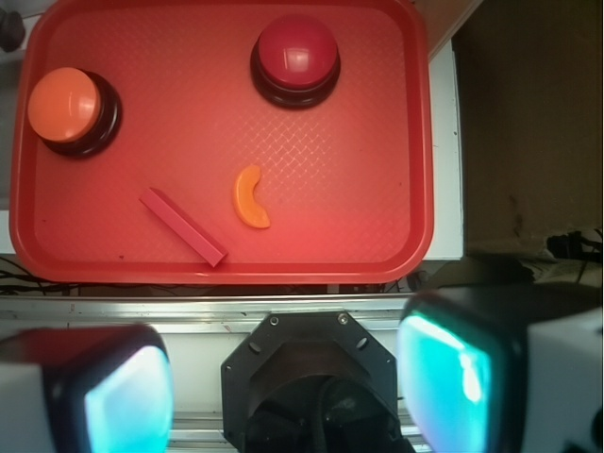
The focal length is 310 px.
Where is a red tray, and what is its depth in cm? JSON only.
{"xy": [395, 141], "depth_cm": 30.7}
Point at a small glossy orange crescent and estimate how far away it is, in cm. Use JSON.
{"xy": [251, 196], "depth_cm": 29.0}
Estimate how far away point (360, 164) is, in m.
0.30
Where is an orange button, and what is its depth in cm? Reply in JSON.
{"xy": [69, 108], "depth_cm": 26.6}
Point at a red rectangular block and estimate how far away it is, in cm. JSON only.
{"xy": [182, 226], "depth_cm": 27.1}
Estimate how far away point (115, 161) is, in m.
0.30
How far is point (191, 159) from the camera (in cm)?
29.8
